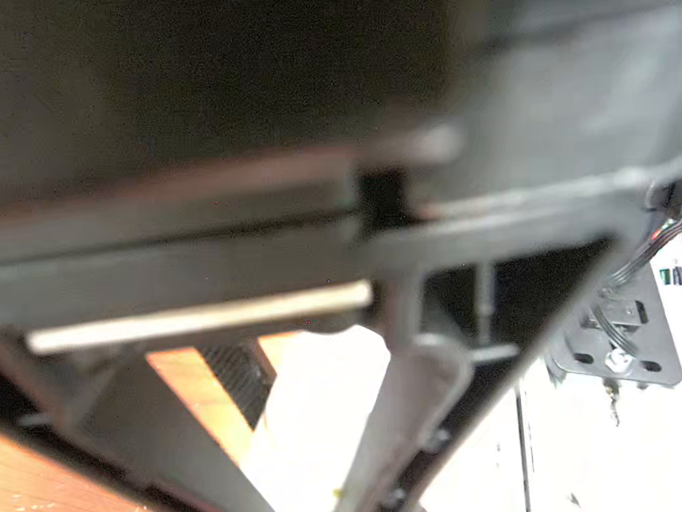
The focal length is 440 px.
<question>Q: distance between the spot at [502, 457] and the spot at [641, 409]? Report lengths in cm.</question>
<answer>Around 8.3 cm, point to point.</answer>
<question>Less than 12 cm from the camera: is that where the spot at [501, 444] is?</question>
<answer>no</answer>
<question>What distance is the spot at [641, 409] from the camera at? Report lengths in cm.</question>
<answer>Maybe 26.3 cm.</answer>
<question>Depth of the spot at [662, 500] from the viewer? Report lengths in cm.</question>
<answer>Roughly 23.9 cm from the viewpoint.</answer>
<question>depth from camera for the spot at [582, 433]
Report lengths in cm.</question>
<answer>It's about 25.7 cm away.</answer>
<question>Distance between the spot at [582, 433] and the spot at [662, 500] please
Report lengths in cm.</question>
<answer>Somewhere around 4.2 cm.</answer>
